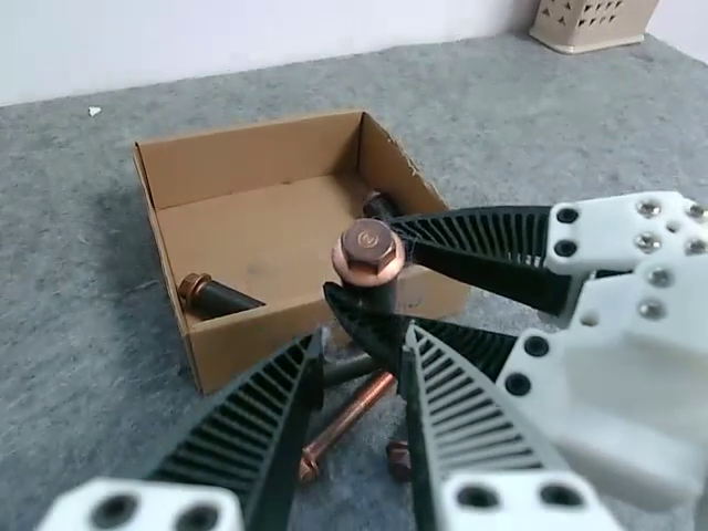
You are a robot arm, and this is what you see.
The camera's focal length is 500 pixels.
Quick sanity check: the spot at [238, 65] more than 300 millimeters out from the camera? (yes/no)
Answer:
Yes
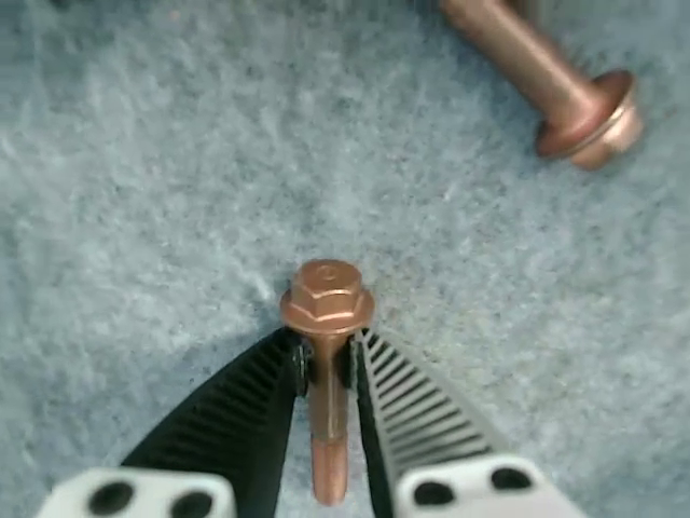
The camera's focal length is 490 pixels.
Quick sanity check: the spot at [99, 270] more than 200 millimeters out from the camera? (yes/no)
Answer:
No
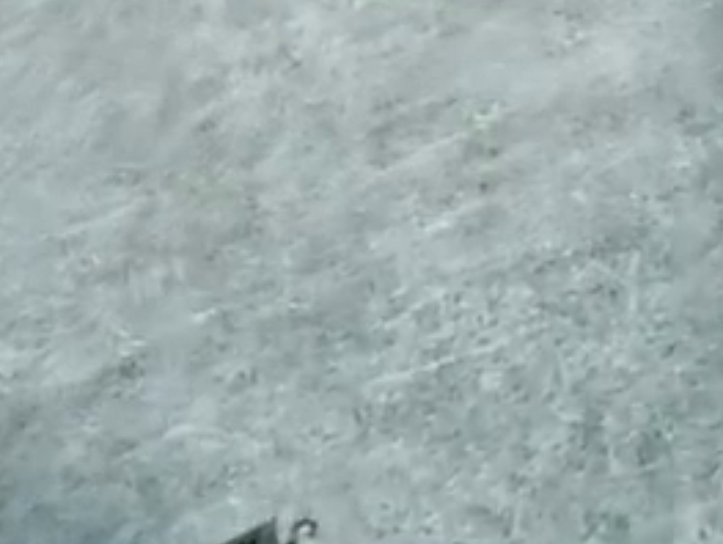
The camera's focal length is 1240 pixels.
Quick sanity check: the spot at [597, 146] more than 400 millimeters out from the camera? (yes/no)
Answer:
No
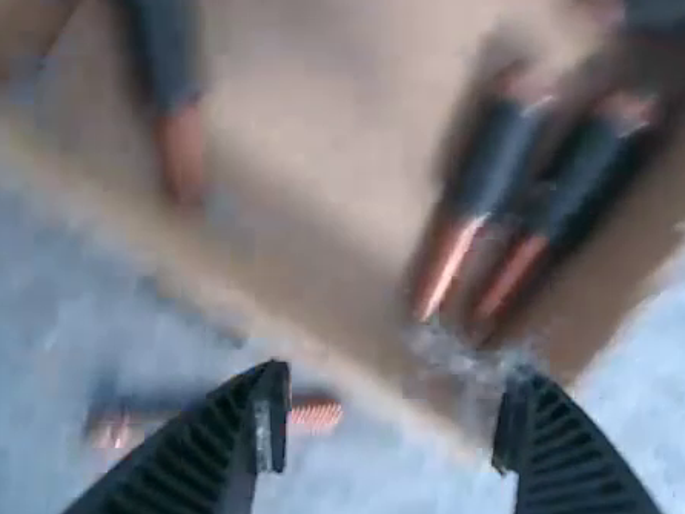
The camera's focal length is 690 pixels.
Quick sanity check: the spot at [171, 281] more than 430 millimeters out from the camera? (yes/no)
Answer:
No
